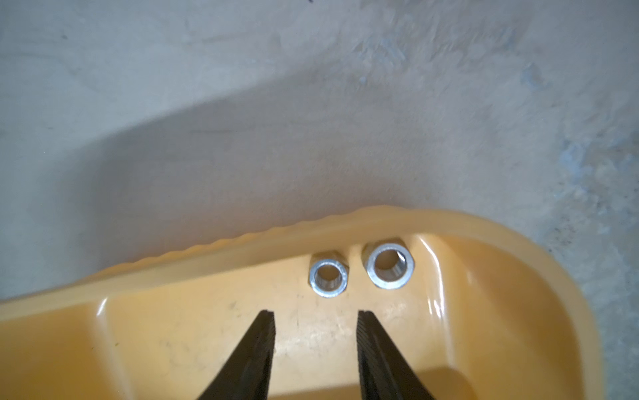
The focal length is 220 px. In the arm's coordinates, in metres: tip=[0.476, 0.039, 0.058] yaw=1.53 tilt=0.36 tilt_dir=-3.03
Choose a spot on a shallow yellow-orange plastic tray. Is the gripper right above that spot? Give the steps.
Shallow yellow-orange plastic tray: at (176, 299)
Spot straight below the gripper: (320, 293)
Error right in the picture ≈ -0.092 m
Error up in the picture ≈ -0.014 m
Picture right, in the arm's axes = (cos(yaw), sin(yaw)) = (cos(1.53), sin(1.53)) = (0.041, 0.999)
Picture up, in the arm's axes = (-sin(yaw), cos(yaw)) = (-0.999, 0.041)
Move = error right × picture right + error up × picture up = -0.092 × (0.041, 0.999) + (-0.014) × (-0.999, 0.041) = (0.010, -0.092) m
New position = tip + move = (0.476, 0.039) + (0.010, -0.092) = (0.486, -0.053) m
Distance to move = √(0.010² + (-0.092)²) = 0.093 m
Lined up (within 0.02 m)? 0.093 ≥ 0.02, so no
